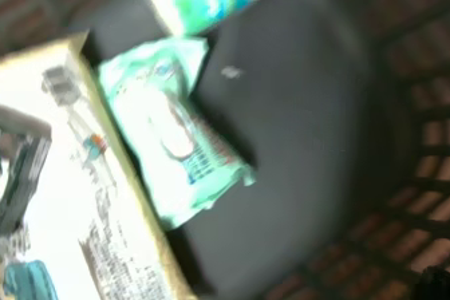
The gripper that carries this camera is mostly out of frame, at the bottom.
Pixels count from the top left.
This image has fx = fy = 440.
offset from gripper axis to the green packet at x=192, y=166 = 0.5 centimetres left and 6.6 centimetres down
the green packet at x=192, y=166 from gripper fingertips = 18.4 centimetres
